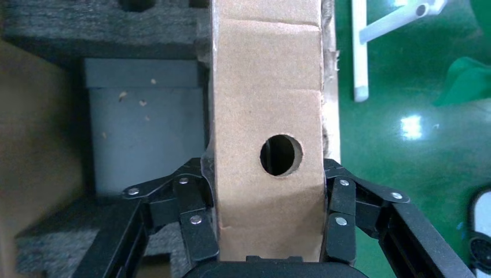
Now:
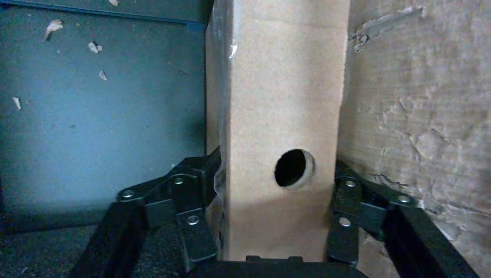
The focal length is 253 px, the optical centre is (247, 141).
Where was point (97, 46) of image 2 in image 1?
[144, 102]
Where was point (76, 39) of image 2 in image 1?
[133, 99]
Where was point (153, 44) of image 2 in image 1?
[174, 98]
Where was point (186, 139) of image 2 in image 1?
[195, 151]
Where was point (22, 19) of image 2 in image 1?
[108, 93]
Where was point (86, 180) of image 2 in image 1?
[138, 177]
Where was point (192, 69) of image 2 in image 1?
[196, 110]
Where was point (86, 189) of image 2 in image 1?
[138, 182]
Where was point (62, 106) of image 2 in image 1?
[126, 135]
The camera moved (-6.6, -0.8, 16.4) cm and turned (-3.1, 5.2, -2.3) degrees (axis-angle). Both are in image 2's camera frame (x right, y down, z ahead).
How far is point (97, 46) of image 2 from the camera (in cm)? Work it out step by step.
Match in image 1: (144, 102)
Lens distortion: small
With the camera's turn undone = (144, 102) rotated by (3.1, -5.2, 2.3) degrees = (117, 81)
Disparity in y = 81 - 46 = 35 px
Pixels from centre = 81 - 141 = -60 px
Depth = (focal length * move down - pixels from centre * move ahead) / disparity = (253 * (-0.8) - (-60) * 16.4) / 35 = (-202.4 - (-984)) / 35 = 781.6 / 35 = 22.3 cm
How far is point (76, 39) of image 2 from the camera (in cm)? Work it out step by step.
Match in image 1: (133, 99)
Lens distortion: small
With the camera's turn undone = (133, 99) rotated by (3.1, -5.2, 2.3) degrees = (105, 77)
Disparity in y = 77 - 39 = 38 px
Pixels from centre = 77 - 141 = -64 px
Depth = (focal length * move down - pixels from centre * move ahead) / disparity = (253 * (-0.8) - (-64) * 16.4) / 38 = (-202.4 - (-1049.6)) / 38 = 847.2 / 38 = 22.3 cm
